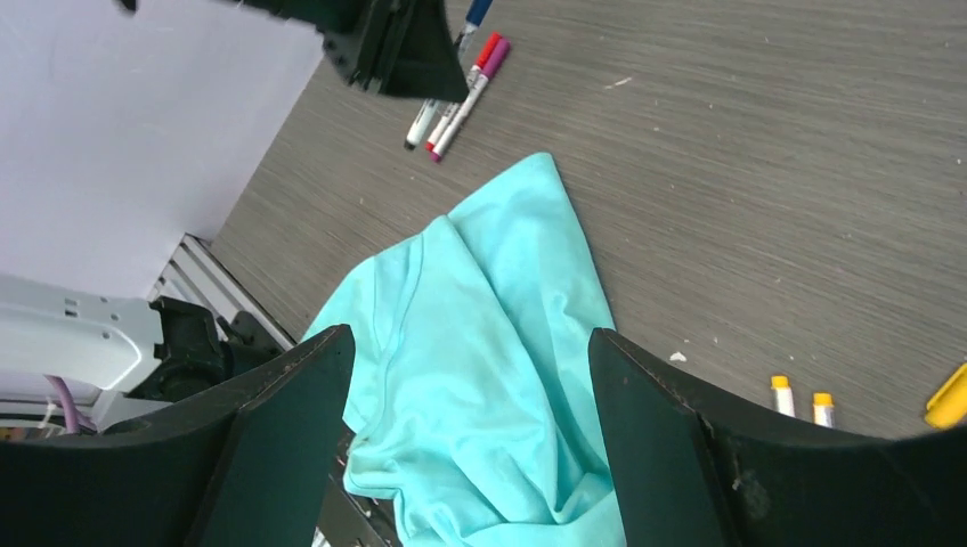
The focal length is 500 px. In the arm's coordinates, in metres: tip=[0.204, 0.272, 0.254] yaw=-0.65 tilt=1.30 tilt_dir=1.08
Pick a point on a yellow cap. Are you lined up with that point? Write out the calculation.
Yellow cap: pixel (949, 399)
Where the gripper would land if it went straight down: (642, 417)
Gap right in the image ≈ 0.162 m
Gap up in the image ≈ -0.001 m
Image right, in the arm's axes = (cos(yaw), sin(yaw)) = (cos(-0.65), sin(-0.65)) = (0.796, -0.605)
Image up, in the arm's axes = (-sin(yaw), cos(yaw)) = (0.605, 0.796)
Move = gap right * image right + gap up * image up = 0.162 * (0.796, -0.605) + (-0.001) * (0.605, 0.796) = (0.128, -0.099) m
Goal = tip + move = (0.204, 0.272) + (0.128, -0.099) = (0.332, 0.173) m
Length of the move = sqrt(0.128^2 + (-0.099)^2) = 0.162 m
Lined up (within 0.02 m)? 0.162 >= 0.02, so no
